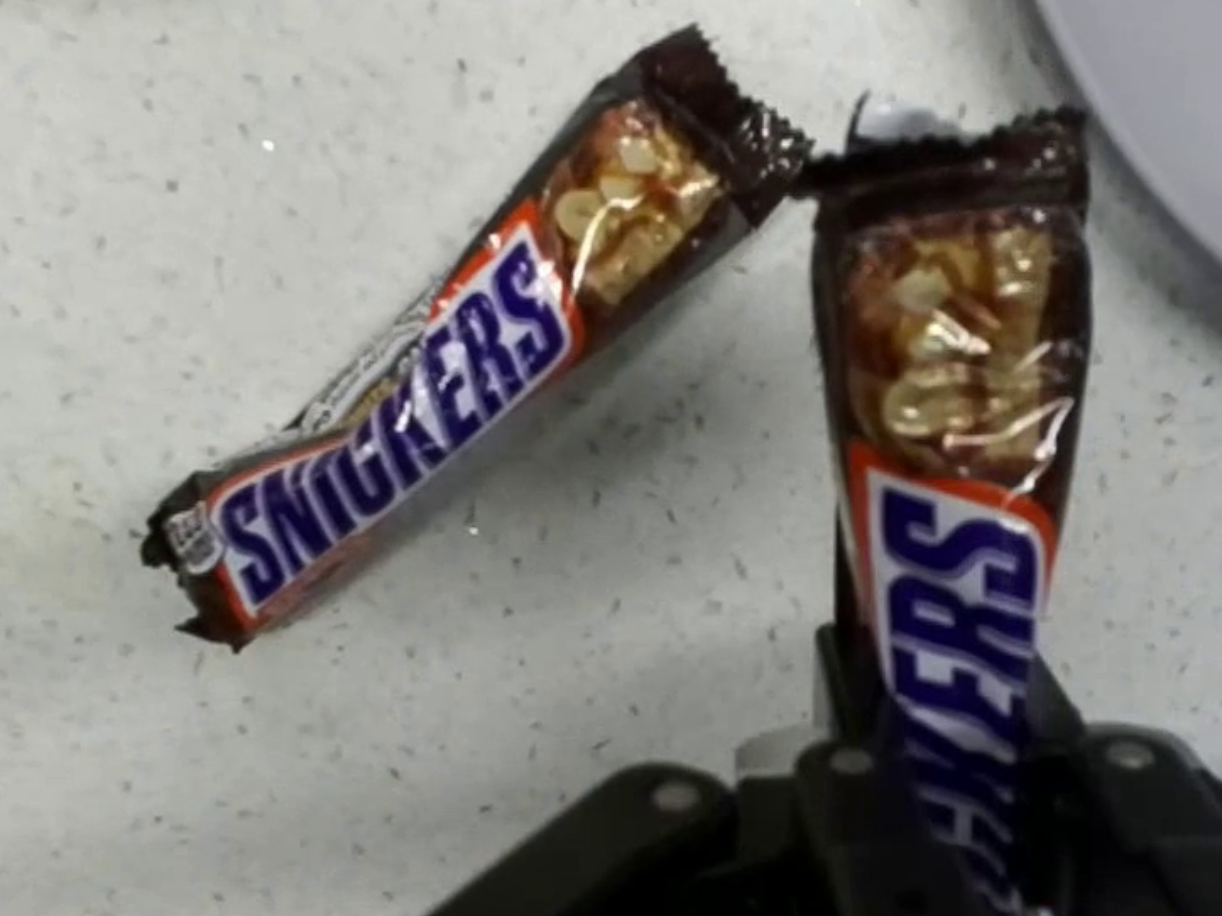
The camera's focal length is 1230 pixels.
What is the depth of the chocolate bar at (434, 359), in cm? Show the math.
Real size ~ 12.4 cm
Endpoints: (178, 576), (746, 97)
Apparent size = sqrt((746 - 178)**2 + (576 - 97)**2) = 743 px
Distance = focal length * real size / apparent size = 1230 * 12.4 / 743 = 20.5 cm
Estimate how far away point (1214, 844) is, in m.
0.102
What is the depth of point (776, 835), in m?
0.122
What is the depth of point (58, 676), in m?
0.252
